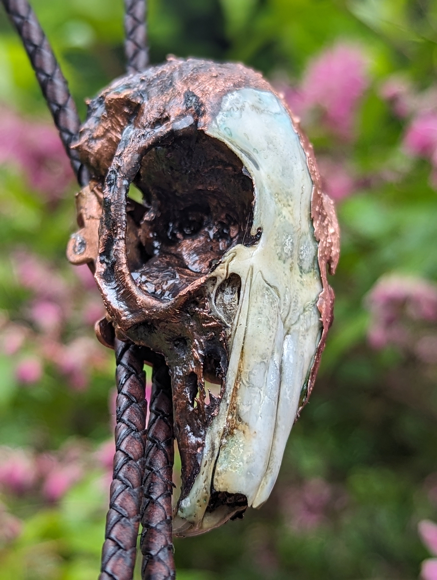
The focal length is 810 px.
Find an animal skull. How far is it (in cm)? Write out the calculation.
Pixel: (210, 263)
Opposite edges: (179, 61), (249, 503)
Size in pixels = √((249 − 179)² + (503 − 61)²) = 448 px
Physical size ≈ 5.8 cm
Depth = focal length × physical size / size in pixels = 810 × 5.8 / 448 = 10.5 cm
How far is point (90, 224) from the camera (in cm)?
11.5
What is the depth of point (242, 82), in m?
0.110
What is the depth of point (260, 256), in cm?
10.2
